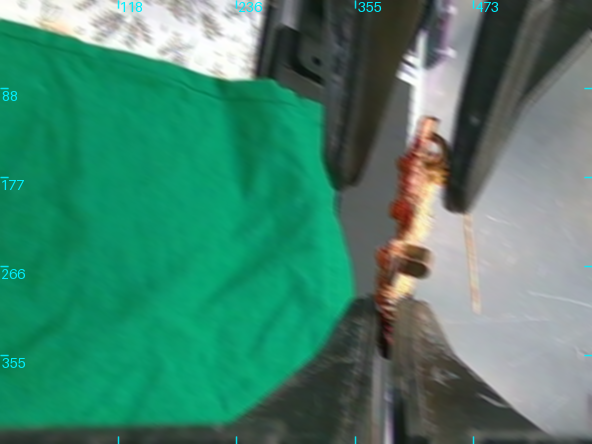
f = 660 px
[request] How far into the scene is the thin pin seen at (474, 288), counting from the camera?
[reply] 50 centimeters
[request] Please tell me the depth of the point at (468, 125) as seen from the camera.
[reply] 12 centimeters
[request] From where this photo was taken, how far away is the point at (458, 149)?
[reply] 12 centimeters
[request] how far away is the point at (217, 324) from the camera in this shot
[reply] 38 centimeters
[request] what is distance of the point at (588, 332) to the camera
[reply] 58 centimeters
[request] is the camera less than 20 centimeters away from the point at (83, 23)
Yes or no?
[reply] no
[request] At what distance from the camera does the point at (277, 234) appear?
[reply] 42 centimeters
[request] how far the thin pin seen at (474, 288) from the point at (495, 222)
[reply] 7 centimeters
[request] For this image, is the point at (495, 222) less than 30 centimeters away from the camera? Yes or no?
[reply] no
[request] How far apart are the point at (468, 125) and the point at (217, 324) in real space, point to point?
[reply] 29 centimeters
